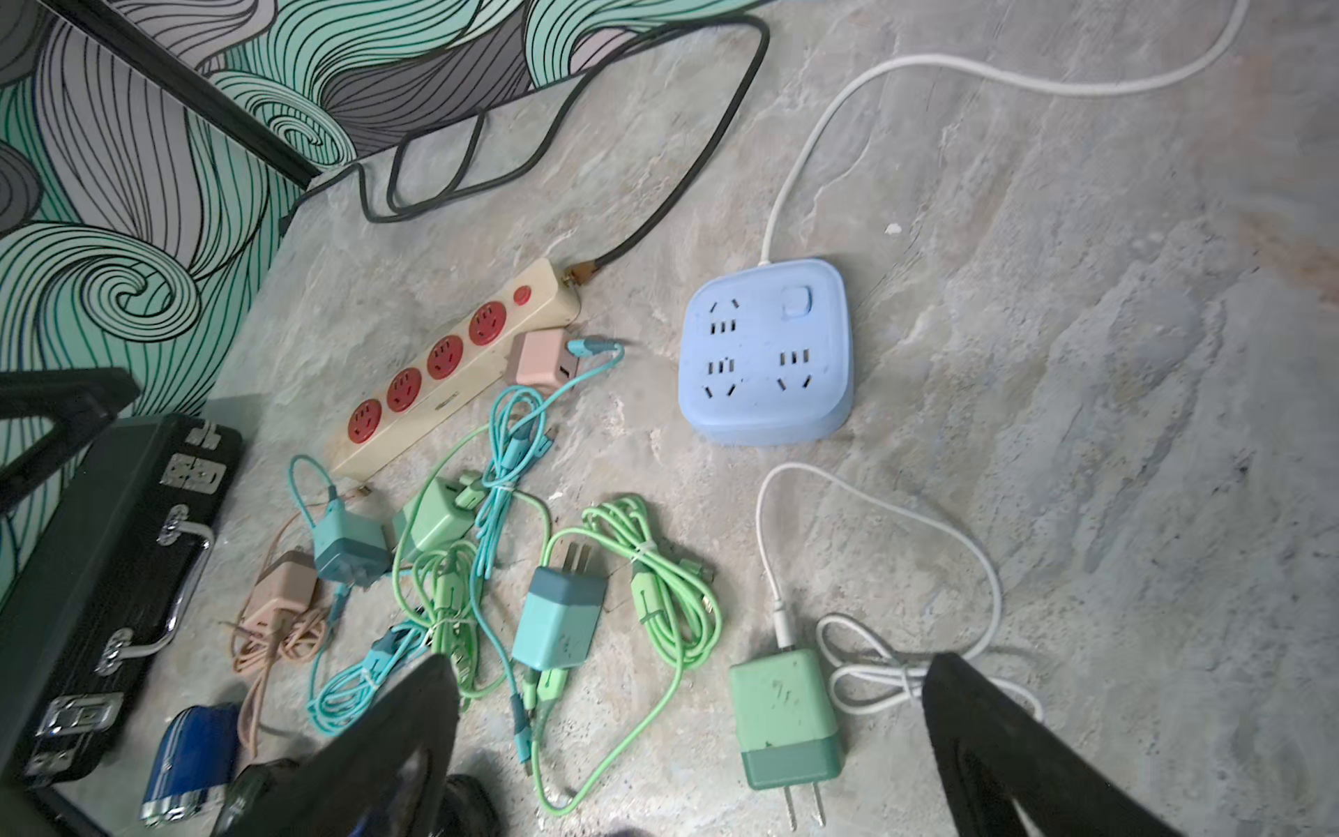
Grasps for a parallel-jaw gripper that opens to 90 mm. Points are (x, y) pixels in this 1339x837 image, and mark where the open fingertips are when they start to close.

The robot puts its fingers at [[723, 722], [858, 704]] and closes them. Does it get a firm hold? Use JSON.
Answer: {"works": true}

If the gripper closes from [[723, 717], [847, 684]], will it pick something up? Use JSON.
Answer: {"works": true}

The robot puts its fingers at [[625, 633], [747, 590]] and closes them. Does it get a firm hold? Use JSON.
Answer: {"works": true}

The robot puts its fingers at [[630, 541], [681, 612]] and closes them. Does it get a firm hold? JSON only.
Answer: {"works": false, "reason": "too_narrow"}

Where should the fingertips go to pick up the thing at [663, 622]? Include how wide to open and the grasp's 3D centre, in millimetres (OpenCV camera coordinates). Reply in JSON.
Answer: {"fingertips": [[630, 615], [679, 536]], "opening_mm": 51, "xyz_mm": [-15, 88, 274]}

